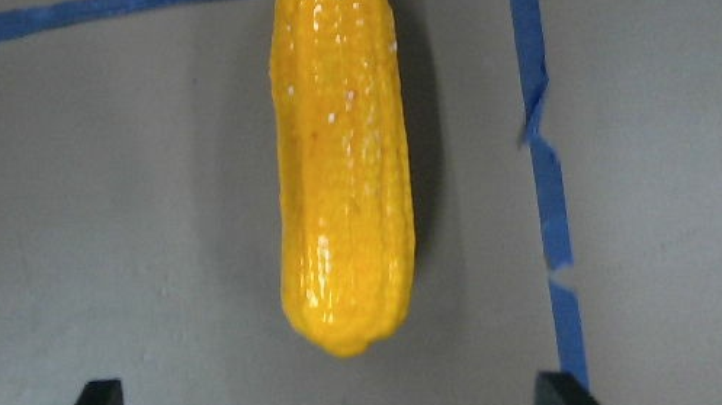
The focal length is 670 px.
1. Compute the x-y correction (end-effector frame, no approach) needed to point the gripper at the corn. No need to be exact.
Right: 1 cm and up: 5 cm.
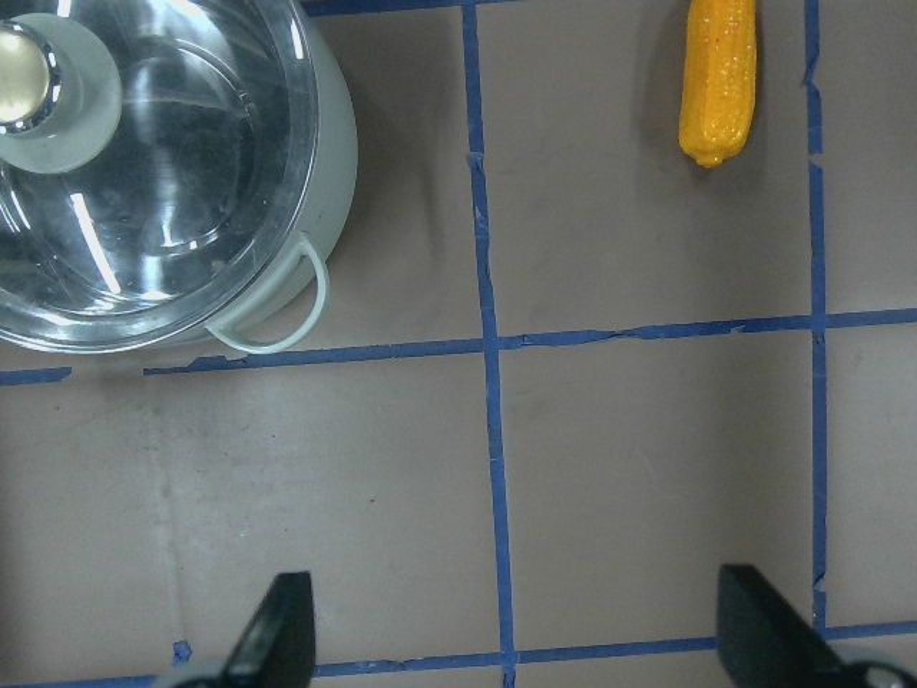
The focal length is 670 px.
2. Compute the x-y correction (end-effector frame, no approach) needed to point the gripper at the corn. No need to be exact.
Right: 15 cm and up: 21 cm.
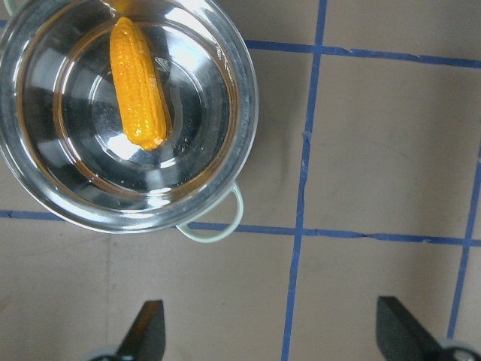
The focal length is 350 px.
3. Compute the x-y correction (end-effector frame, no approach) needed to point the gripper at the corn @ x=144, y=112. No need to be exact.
Left: 11 cm and up: 11 cm.
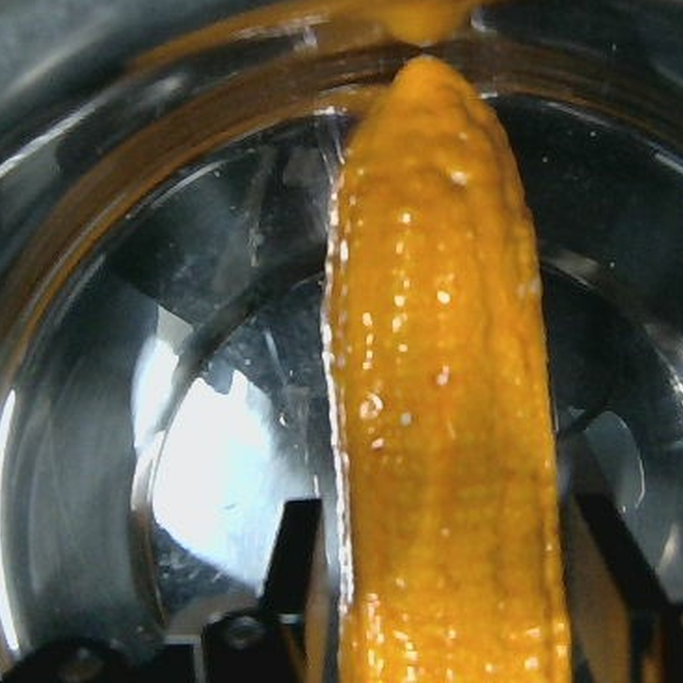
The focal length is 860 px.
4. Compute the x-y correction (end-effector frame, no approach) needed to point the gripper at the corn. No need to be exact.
Left: 0 cm and up: 4 cm.
